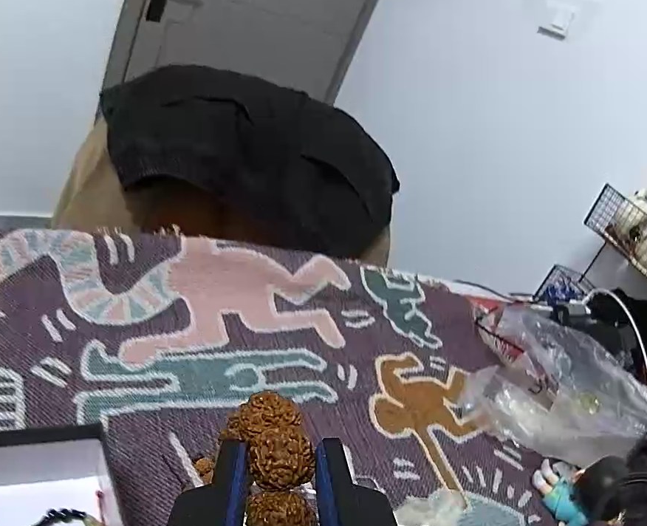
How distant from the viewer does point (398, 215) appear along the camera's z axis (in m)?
1.428

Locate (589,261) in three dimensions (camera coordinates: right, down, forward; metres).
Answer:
(0.587, -0.024, 0.885)

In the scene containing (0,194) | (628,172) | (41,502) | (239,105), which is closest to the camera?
(41,502)

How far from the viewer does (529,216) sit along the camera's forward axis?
1.030 m

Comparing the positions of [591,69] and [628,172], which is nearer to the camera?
[628,172]

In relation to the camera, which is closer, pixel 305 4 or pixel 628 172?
pixel 628 172

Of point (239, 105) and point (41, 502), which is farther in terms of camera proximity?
point (239, 105)

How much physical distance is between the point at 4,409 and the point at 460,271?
1.129 metres

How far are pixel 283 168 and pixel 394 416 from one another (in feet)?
1.339

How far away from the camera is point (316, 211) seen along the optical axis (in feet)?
2.194

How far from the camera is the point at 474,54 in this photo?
1191 mm

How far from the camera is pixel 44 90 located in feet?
4.123

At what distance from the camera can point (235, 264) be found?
45.9 centimetres

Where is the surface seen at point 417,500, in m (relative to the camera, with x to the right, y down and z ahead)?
(0.080, 0.188, 0.326)

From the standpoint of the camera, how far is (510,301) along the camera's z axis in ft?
2.445

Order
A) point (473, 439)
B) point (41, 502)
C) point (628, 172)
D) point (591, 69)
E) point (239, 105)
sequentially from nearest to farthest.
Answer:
point (41, 502)
point (473, 439)
point (239, 105)
point (628, 172)
point (591, 69)

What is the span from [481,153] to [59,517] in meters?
1.215

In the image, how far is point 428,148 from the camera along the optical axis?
1334 millimetres

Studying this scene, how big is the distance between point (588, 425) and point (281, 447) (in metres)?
0.418

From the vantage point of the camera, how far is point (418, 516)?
313 mm

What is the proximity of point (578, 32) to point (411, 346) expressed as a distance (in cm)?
95.6

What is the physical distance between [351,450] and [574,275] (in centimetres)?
70.5

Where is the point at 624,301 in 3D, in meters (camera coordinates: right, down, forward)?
(0.562, 0.048, 0.711)
